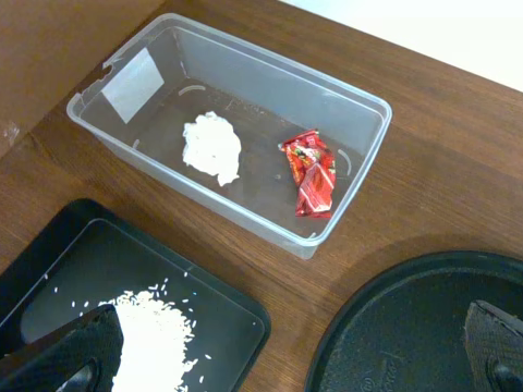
Operator: The red wrapper is to the right of the end effector, true? Reply YES or NO.
Robot: YES
Operator: Tell me which way, left or right, the TCP should go for the shallow black tray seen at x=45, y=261.
Robot: Left
Operator: gripper pushed 20 cm where it points... still short of the shallow black tray? Reply YES or NO.
Robot: YES
Operator: how far are the fingertips from the white napkin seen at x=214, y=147?
Robot: 36.3 cm
Operator: How much approach distance remains between the fingertips and the red wrapper?
Robot: 31.6 cm
